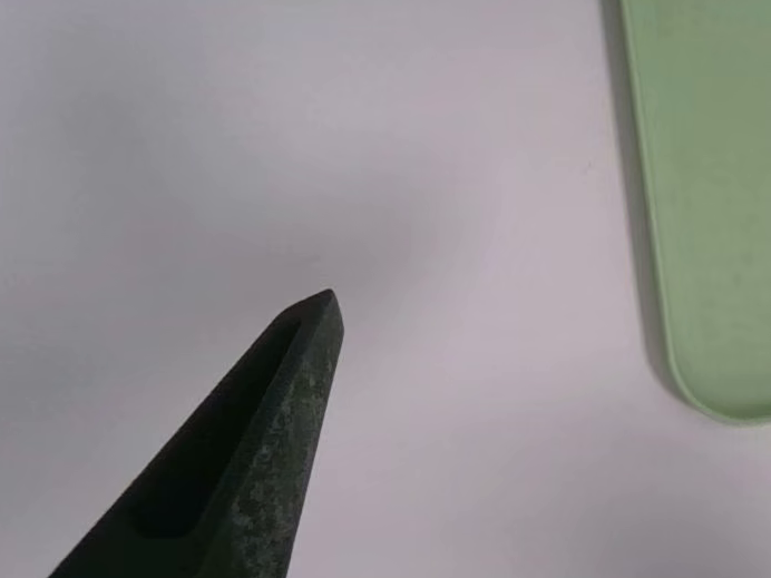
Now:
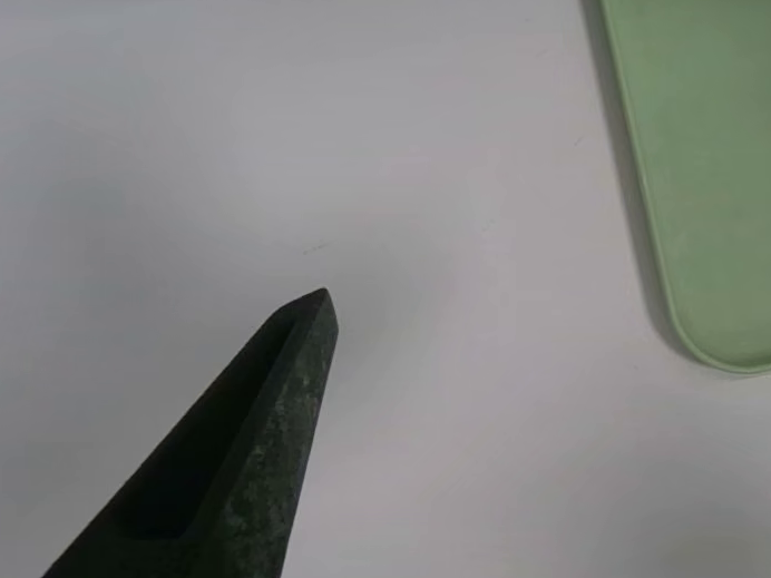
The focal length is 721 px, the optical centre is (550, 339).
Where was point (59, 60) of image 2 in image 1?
[46, 40]
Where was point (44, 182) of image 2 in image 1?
[27, 169]
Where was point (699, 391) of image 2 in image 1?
[691, 436]
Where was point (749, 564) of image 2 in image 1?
out of view
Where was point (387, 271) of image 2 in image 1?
[379, 289]
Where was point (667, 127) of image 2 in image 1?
[682, 158]
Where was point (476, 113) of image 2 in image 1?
[482, 128]
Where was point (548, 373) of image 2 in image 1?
[538, 406]
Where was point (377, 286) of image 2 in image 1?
[367, 304]
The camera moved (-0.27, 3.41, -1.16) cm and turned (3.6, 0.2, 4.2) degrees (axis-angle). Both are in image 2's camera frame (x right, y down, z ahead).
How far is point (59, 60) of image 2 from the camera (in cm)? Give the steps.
Same point in image 1: (46, 40)
Lens distortion: small
Corrected for the turn = (46, 40) rotated by (-3.6, -0.2, -4.2) degrees = (35, 128)
Disparity in y = 128 − 60 = 68 px
Pixels from centre = 128 − 339 = -211 px
Depth = (focal length × move down − pixels from centre × move ahead) / disparity = (721 × 3.41 − (-211) × (-1.16)) / 68 = (2458.61 − 244.76) / 68 = 2213.85 / 68 = 32.6 cm
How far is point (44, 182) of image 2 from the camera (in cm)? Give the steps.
Same point in image 1: (27, 169)
Lens distortion: too large to triangulate
Estimated depth ≈ 32.3 cm
